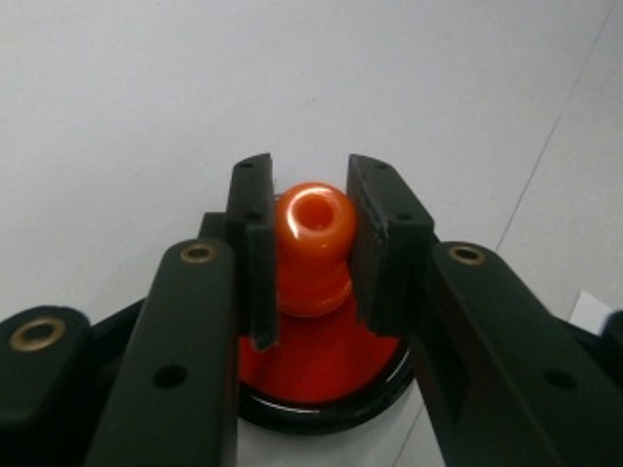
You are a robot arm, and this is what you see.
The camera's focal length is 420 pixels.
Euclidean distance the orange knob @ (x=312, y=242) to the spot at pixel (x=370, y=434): 5.3 centimetres.
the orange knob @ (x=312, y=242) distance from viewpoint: 9.4 centimetres.
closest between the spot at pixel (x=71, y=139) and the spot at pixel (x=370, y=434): The spot at pixel (x=370, y=434).
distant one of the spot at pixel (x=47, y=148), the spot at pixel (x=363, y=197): The spot at pixel (x=47, y=148).
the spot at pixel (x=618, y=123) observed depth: 18.3 centimetres.
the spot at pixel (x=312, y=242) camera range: 9.4 centimetres.
